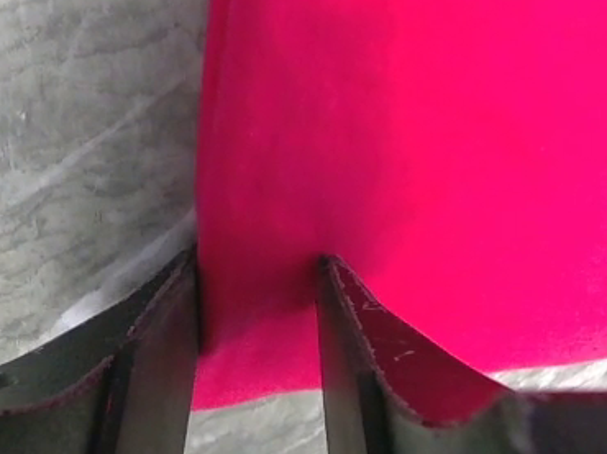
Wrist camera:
How far in front of the tool tip does the cloth at 509,53 sit along the tool axis, ignoring sideways offset?
a: 0.7 inches
b: 1.3 inches
Answer: b
In which lateral direction, left or right, does the cloth at 509,53 sit relative to the gripper?
a: left
b: right
Answer: b
